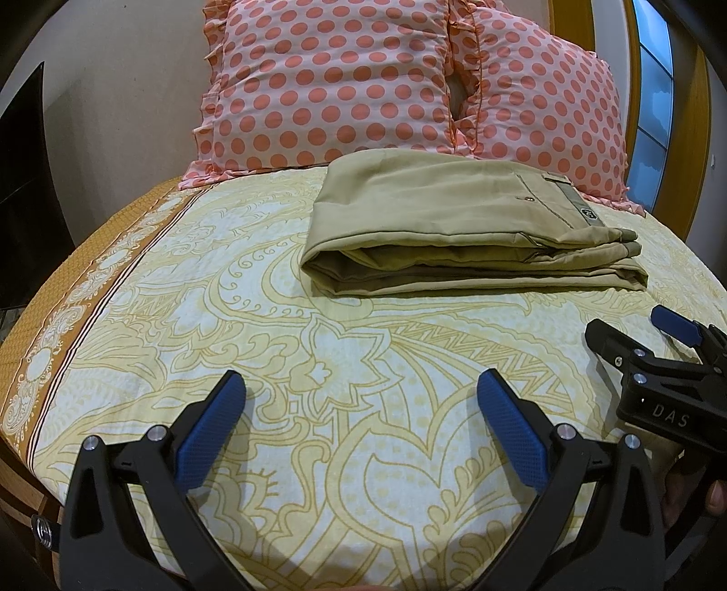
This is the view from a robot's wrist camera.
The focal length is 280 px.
- How far does the camera sit from the spot at (434,387), in cm?
= 11.0
- Give the depth of the khaki pants at (454,227) relative to the camera. Answer in cm.
= 14.8
- The khaki pants at (454,227) from the spot at (434,387), distance, in cm?
= 8.9
- If I'm looking through this camera, how far away is the bed at (150,327), in cm?
= 13.2
- Distance between the spot at (503,441) and the bed at (150,327) please
Answer in cm.
= 18.7
- Please determine whether the spot at (315,165) is closer to the camera than the spot at (211,481). Return a boolean.
= false
- Looking at this photo, is the spot at (583,208) farther from the camera than the spot at (313,86)? Return a boolean.
= false
